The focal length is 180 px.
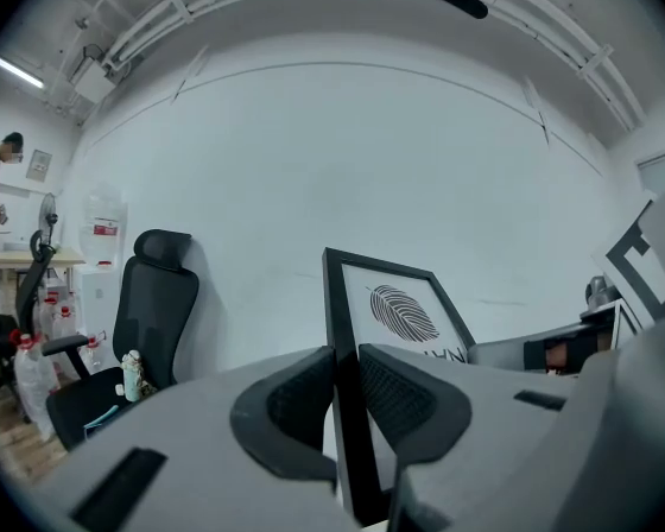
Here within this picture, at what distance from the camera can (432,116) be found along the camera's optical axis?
59.2cm

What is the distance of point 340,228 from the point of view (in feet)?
2.129

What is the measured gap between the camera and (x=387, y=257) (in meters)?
0.632

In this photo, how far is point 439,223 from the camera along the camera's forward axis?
60.6 cm

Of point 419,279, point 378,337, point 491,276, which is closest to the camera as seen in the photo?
point 378,337

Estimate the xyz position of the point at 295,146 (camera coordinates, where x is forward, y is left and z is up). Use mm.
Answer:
(663, 162, 501)

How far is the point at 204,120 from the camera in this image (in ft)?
2.369

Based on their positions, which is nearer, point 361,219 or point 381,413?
point 381,413

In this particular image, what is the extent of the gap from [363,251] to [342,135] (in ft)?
1.609

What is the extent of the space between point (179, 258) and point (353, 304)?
821mm

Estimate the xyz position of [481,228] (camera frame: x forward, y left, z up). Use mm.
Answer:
(585, -602, 148)

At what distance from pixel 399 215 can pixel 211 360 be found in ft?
3.436

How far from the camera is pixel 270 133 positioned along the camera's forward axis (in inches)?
26.59

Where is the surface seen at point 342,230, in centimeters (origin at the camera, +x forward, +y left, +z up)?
(64.8, -3.7, 12.9)

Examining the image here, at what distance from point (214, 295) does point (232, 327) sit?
160 millimetres

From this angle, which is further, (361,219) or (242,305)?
(242,305)

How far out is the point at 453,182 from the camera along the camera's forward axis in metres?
0.594

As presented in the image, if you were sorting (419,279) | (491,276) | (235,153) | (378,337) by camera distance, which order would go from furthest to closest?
(235,153) > (491,276) > (419,279) > (378,337)

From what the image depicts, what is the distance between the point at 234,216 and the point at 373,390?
0.797 m

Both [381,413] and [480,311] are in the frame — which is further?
[480,311]

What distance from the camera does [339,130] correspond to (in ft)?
2.103

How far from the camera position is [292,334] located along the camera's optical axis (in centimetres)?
67.4

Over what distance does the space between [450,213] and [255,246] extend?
0.779 metres
